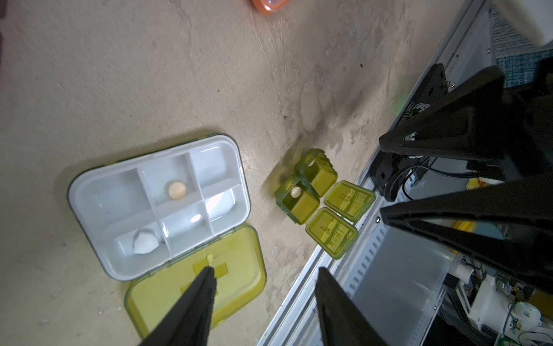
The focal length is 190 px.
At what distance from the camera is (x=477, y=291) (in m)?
0.619

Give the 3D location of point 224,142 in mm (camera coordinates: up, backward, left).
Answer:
(16, -134, 30)

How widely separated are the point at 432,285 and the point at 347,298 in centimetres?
57.8

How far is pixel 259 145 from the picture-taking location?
0.520ft

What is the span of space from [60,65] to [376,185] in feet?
0.998

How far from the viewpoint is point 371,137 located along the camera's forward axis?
0.235 meters

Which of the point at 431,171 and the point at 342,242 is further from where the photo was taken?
the point at 431,171

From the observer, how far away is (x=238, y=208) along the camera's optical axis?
15.0 centimetres

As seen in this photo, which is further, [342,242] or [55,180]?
[342,242]

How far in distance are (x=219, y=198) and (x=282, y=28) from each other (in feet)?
0.433

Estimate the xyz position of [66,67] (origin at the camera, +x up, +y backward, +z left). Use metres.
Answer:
(0.046, -0.093, 0.097)

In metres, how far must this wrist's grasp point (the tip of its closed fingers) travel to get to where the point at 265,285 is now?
0.102

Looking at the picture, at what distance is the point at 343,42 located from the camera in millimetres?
188

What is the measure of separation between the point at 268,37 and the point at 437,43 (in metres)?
0.296

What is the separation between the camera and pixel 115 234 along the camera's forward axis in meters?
0.114

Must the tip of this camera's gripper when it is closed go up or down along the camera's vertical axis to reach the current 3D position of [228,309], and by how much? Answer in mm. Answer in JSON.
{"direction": "down", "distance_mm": 62}

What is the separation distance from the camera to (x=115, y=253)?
11.6cm

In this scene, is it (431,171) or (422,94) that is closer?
(422,94)

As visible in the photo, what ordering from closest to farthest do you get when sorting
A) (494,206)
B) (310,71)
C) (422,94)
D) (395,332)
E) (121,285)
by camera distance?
(494,206), (121,285), (310,71), (422,94), (395,332)

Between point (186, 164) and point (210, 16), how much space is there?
3.54 inches

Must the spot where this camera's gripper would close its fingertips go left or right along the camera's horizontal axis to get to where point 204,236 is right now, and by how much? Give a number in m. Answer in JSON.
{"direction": "left", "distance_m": 0.045}

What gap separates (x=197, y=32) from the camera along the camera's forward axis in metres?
0.121

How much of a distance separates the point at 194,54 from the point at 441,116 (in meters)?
0.186

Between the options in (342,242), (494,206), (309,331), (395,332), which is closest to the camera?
(494,206)

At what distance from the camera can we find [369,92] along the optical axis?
221 millimetres

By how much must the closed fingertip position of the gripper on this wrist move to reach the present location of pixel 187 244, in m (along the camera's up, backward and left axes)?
(0.000, -0.041, 0.056)

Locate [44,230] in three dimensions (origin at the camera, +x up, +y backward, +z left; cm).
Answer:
(-3.1, -10.0, 11.5)
